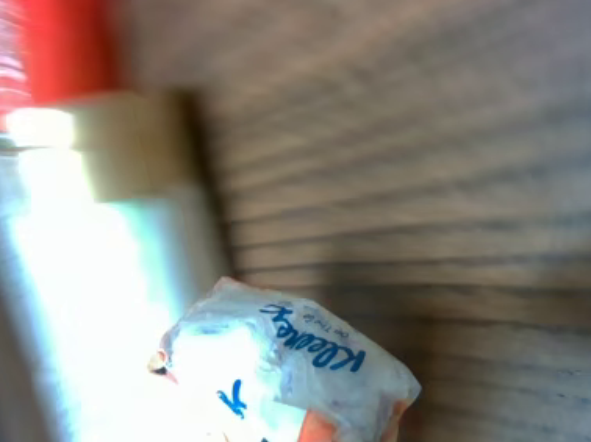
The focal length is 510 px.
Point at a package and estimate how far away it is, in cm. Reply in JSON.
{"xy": [280, 375], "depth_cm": 8.9}
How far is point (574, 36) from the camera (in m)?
0.09
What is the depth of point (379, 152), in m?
0.12
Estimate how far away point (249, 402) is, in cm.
9.0
